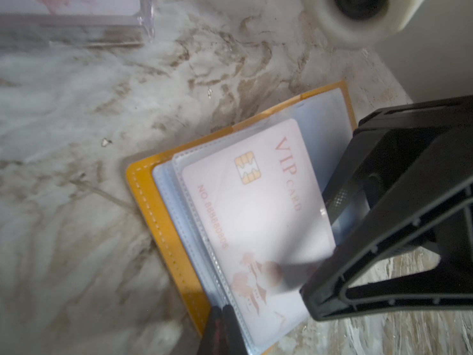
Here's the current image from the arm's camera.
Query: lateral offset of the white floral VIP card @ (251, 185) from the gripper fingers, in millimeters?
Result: 14 millimeters right
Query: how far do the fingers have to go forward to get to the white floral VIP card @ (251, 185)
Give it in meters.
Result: 0.022 meters
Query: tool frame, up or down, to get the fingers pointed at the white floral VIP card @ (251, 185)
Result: up
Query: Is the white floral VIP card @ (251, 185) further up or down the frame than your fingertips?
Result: up
